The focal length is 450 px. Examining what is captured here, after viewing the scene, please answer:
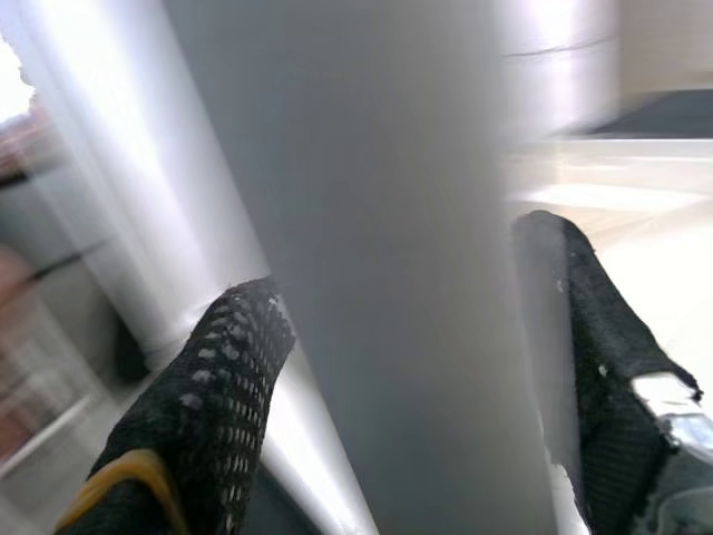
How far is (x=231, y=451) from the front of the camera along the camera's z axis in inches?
2.69

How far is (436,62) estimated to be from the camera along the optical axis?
6.6cm

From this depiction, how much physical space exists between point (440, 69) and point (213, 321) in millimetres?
55

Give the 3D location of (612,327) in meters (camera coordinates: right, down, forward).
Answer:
(0.036, 0.010, 0.062)

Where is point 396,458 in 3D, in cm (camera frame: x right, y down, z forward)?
(0.6, 2.9, 6.5)

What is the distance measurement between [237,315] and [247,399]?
0.046 feet

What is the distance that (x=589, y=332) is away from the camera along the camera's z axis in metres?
0.061

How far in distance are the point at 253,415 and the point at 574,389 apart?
0.048m

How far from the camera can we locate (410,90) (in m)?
0.066

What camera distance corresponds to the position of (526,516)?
0.216 ft

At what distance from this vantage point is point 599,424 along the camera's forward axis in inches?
2.37

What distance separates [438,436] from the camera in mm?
65

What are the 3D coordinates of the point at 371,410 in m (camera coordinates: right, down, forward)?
(0.002, 0.021, 0.062)

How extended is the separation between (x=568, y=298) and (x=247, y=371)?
1.88 inches

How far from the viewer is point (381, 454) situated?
0.064m

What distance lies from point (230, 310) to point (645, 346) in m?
0.064

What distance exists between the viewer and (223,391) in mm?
64
